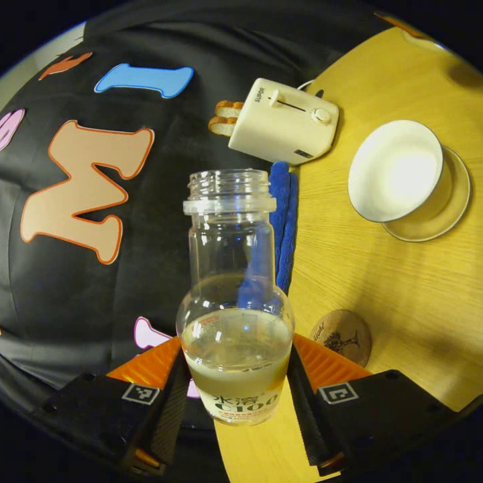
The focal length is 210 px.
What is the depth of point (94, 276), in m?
0.45
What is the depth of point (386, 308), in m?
0.15
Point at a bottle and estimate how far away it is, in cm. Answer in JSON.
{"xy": [235, 316], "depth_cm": 8.9}
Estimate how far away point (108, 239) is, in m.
0.44
